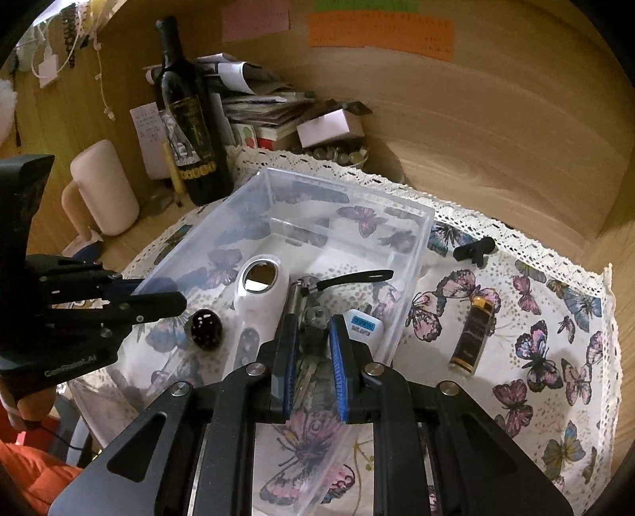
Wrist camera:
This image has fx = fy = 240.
Determine the additional camera distance of the spot at pixel (120, 356) over the spot at pixel (116, 327). Tell me briefly.
Something like 0.071 m.
In this picture, how far from the camera is the spot at pixel (354, 214)? Tell me briefly.
That's 0.212 m.
Quick one: depth of the spot at pixel (267, 195)? Tell me briefly.
Its depth is about 0.238 m.
Less than 0.07 m between the lens and the spot at pixel (408, 203)? Return a boolean.
False
Taking depth into account, what's the distance between the spot at pixel (120, 356) and the spot at pixel (241, 83)? Tell me briefly.
The distance is about 0.338 m.
What is the distance between the camera and the spot at pixel (158, 126)? Tell me briefly.
Maybe 0.304 m.
How far is the spot at pixel (241, 83) from me, looking through this camera? Tell me briefly.
The camera is 0.241 m from the spot at pixel (241, 83).
